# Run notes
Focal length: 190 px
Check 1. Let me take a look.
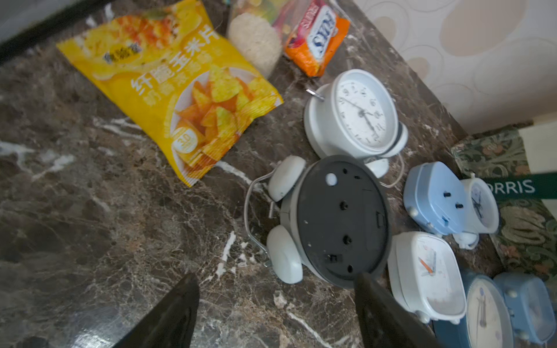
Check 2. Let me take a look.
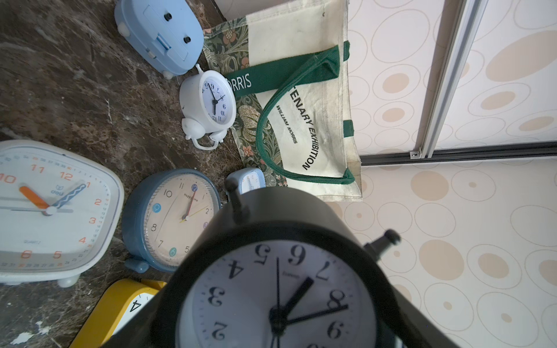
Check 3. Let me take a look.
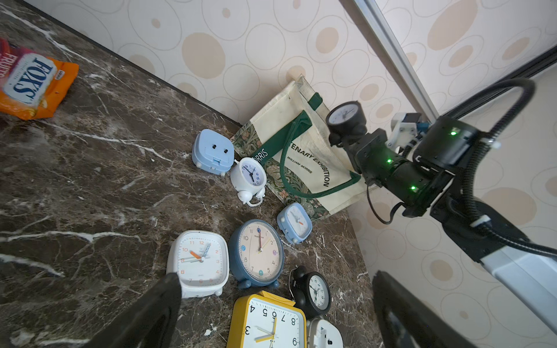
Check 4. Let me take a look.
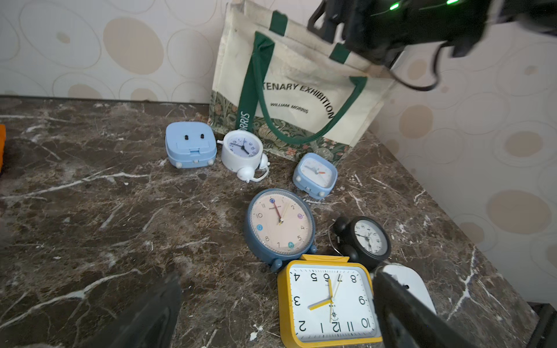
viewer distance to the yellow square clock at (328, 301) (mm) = 281
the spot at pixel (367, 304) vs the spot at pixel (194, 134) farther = spot at pixel (194, 134)
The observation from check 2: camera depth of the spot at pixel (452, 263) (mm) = 563
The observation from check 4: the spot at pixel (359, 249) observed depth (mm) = 335
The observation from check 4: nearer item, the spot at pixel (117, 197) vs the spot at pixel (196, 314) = spot at pixel (196, 314)
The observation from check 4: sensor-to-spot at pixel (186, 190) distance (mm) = 355
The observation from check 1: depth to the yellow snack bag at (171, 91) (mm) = 166
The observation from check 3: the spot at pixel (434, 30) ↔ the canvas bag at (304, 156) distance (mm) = 463
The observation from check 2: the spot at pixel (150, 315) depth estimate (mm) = 69
